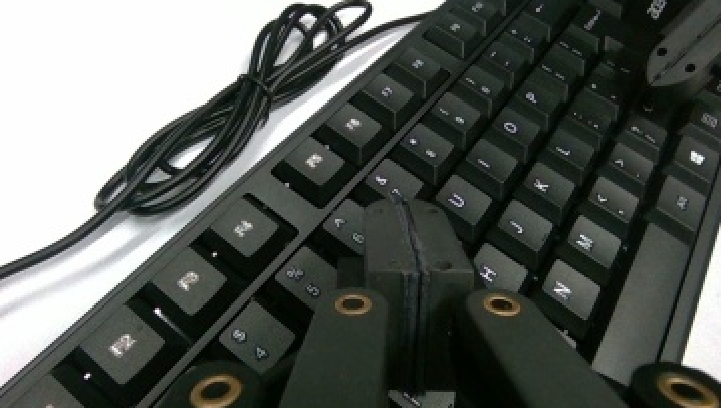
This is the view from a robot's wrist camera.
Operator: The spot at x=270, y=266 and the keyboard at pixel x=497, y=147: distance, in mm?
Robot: 81 mm
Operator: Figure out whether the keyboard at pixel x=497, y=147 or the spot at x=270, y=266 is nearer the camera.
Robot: the spot at x=270, y=266
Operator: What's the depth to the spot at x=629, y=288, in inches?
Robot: 4.9 in
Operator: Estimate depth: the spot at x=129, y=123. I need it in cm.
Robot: 15.6 cm
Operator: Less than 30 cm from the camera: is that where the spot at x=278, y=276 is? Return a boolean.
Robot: true
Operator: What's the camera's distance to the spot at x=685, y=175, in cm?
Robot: 14.9 cm
